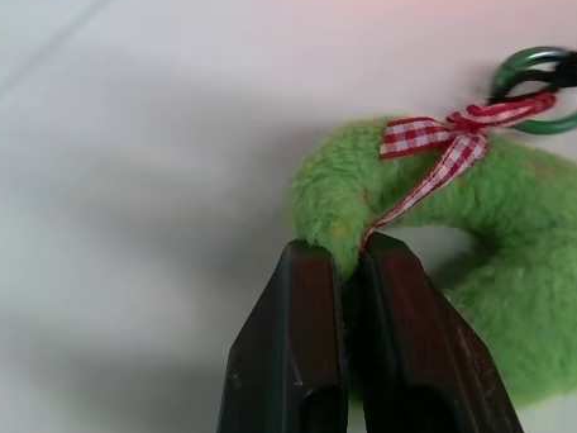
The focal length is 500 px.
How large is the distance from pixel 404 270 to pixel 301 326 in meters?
0.021

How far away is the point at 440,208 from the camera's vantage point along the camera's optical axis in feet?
0.329

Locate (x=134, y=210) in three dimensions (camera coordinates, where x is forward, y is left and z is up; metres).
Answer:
(0.125, 0.038, 0.001)

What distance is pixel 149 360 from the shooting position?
10.4 cm

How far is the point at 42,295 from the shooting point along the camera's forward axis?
118mm

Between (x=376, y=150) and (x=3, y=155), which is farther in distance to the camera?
(x=3, y=155)

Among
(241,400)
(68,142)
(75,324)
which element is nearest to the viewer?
(241,400)

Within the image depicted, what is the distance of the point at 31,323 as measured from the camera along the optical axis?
115 millimetres

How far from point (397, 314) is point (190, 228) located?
63 millimetres

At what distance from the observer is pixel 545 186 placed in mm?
93

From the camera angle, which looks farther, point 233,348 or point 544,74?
point 544,74

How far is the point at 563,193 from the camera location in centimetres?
9.2

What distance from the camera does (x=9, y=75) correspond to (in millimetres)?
159

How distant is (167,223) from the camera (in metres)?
0.121

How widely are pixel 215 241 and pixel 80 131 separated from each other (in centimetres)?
5.9

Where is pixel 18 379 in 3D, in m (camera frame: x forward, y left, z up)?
(0.109, 0.059, -0.036)

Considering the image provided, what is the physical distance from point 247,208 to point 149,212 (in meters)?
0.026
